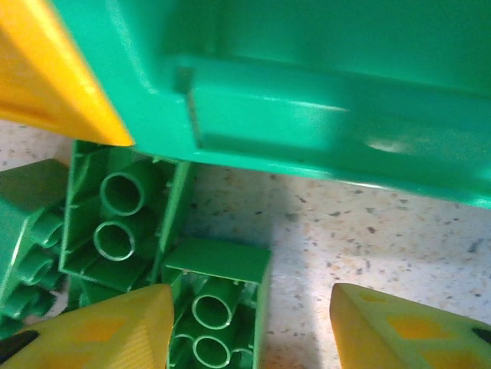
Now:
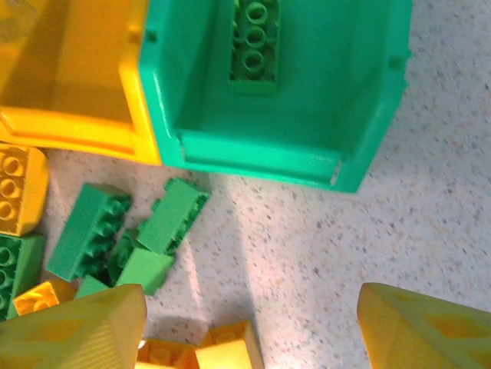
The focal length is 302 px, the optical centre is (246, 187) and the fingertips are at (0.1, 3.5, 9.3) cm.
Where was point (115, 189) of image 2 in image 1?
[58, 171]
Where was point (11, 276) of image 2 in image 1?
out of view
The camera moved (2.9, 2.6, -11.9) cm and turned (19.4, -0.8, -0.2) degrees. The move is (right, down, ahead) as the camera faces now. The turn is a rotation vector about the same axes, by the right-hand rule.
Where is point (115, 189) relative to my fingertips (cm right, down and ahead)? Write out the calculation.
In image 1: (58, 171)
Lens distortion: small
With the camera's turn undone = (58, 171) rotated by (-19.4, 0.8, 0.2) degrees = (56, 275)
Parallax in y = 275 − 189 = 86 px
Pixels from centre = 275 − 187 = 88 px
Depth = (focal length × move down − pixels from centre × move ahead) / parallax = (302 × 2.6 − 88 × (-11.9)) / 86 = (785.2 − (-1047.2)) / 86 = 1832.4 / 86 = 21.3 cm
Right of the camera = (x − centre x) × depth / focal length = (115 − 246) × 21.3 / 302 = -9.2 cm
Down from the camera = (y − centre y) × depth / focal length = (189 − 187) × 21.3 / 302 = 0.1 cm
Offset = (right, down, depth) − fingertips = (-9.2, 0.1, 21.3) − (0.1, 3.5, 9.3) = (-9.3, -3.4, 12.0) cm
Between the fingers? no
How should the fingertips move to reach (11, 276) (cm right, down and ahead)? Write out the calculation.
In image 1: out of view, so can't triangulate
Depth by eye ≈ 21.3 cm
Right of the camera ≈ -16.9 cm
Down from the camera ≈ 6.4 cm
Offset = (right, down, depth) − fingertips = (-16.9, 6.4, 21.3) − (0.1, 3.5, 9.3) = (-17.0, 2.9, 12.0) cm
Between the fingers? no
